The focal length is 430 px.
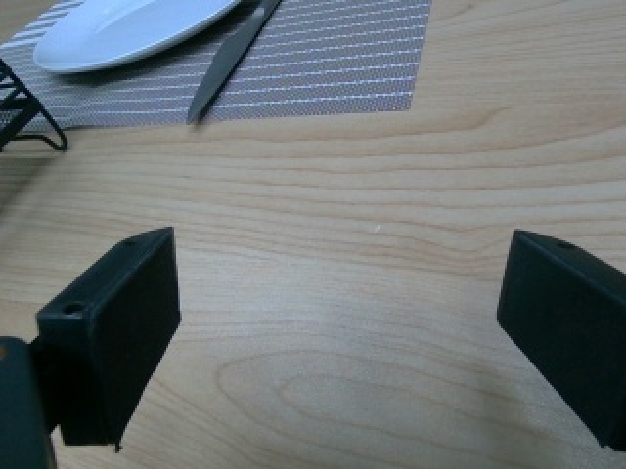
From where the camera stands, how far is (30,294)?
6.77 inches

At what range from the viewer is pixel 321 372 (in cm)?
12.1

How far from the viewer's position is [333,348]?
125 millimetres

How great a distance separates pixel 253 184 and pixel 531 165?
0.107m

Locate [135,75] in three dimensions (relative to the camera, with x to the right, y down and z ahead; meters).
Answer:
(-0.121, -0.109, 0.284)

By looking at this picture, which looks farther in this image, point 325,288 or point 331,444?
point 325,288

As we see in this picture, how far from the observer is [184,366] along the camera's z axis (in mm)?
133

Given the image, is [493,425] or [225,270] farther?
[225,270]

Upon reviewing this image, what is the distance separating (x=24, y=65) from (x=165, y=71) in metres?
0.189

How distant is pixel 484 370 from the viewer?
112mm

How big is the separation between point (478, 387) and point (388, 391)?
0.89 inches

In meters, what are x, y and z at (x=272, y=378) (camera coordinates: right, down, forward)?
(-0.012, 0.042, 0.124)

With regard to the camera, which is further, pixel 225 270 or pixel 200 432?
pixel 225 270

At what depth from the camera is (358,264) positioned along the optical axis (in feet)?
0.467

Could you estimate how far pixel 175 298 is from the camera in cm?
9.2

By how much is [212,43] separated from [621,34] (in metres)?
0.225

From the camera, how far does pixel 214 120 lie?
8.81 inches
